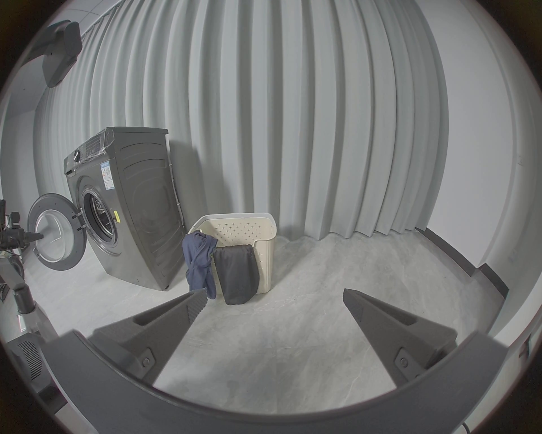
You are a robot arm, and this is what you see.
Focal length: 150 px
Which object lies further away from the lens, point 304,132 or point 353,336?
Point 304,132

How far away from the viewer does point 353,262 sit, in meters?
~0.89 meters

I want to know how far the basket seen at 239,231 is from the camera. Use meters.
~0.80 meters

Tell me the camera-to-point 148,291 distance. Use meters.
~0.64 meters

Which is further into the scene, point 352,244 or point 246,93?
Point 352,244

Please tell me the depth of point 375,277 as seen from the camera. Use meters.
~0.74 meters

